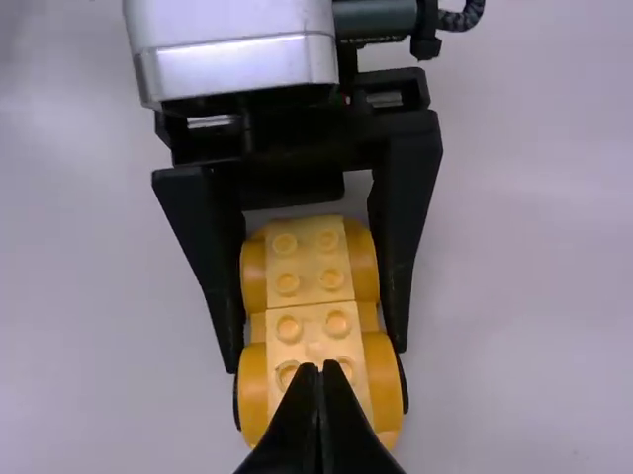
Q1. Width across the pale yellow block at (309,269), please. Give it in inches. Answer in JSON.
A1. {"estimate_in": 1.2}

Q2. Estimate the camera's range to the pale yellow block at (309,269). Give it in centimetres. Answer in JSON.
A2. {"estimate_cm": 14.1}

